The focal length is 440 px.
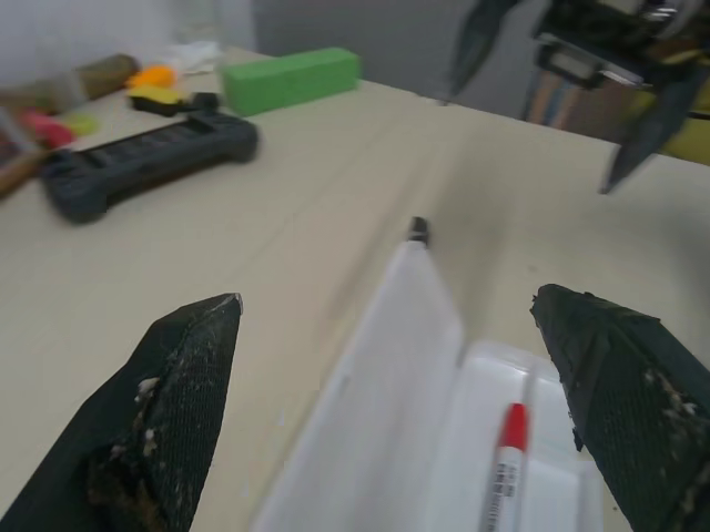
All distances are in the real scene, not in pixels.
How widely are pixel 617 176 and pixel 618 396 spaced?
147 mm

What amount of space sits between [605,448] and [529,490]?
0.642 feet

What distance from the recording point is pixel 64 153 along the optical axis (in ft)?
1.340

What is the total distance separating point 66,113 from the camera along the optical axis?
50.5cm

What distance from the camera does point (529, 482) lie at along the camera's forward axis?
24.3 centimetres

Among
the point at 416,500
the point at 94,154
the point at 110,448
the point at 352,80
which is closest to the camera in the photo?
the point at 110,448

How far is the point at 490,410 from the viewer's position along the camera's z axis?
275 mm

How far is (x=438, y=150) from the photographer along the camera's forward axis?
53.3 cm

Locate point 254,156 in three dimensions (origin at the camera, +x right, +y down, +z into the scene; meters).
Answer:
(-0.114, -0.127, 0.498)

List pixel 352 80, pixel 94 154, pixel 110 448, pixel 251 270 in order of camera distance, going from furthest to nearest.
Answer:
1. pixel 352 80
2. pixel 94 154
3. pixel 251 270
4. pixel 110 448

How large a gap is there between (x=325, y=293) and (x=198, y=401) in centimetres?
27.0

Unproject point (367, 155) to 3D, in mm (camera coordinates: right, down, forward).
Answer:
(15, -132, 512)

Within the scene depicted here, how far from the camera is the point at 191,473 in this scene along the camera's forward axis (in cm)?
7.2

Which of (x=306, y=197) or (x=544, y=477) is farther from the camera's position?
(x=306, y=197)

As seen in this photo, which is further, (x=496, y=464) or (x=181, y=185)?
(x=181, y=185)

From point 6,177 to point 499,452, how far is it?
0.490m

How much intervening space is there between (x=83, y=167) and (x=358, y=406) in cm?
35.1

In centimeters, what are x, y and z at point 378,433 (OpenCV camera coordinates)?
(1.2, 8.0, 21.0)

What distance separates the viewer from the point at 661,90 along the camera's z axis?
0.623ft

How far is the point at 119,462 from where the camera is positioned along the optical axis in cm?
5.5

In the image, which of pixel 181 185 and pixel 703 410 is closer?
pixel 703 410

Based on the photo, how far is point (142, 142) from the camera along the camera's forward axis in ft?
1.479

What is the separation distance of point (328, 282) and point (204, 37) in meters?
0.544
